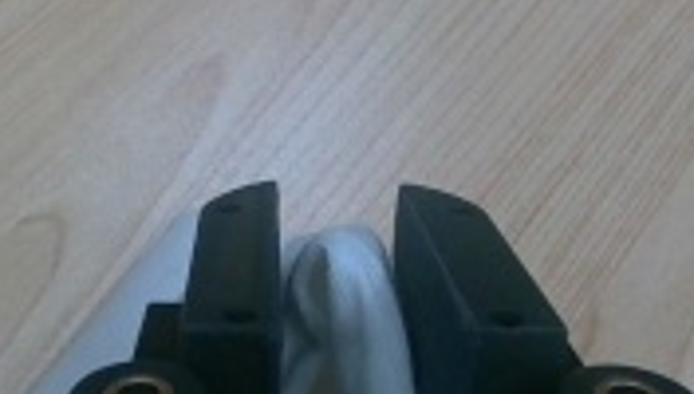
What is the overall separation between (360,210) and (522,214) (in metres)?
0.032

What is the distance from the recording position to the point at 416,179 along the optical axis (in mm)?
178

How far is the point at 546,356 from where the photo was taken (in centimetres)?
7.7

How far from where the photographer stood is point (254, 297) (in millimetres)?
81

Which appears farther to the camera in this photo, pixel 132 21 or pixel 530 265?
pixel 132 21

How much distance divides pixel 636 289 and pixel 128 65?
11.5 centimetres

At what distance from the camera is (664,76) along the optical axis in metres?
0.197

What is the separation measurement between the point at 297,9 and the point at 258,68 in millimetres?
20

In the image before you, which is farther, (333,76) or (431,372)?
(333,76)

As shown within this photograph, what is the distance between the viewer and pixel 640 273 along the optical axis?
0.562 feet

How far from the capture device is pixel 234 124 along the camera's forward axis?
18.1 cm

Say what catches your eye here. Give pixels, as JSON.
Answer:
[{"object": "cloth", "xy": [345, 364]}]

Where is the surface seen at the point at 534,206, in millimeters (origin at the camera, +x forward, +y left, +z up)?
(177, -37, -2)

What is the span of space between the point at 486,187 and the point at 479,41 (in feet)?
0.128

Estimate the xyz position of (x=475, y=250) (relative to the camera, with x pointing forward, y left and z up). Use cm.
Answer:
(9.1, -1.3, -0.5)

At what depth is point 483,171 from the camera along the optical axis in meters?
0.180

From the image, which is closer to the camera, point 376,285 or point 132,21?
point 376,285

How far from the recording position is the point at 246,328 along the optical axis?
0.076 metres
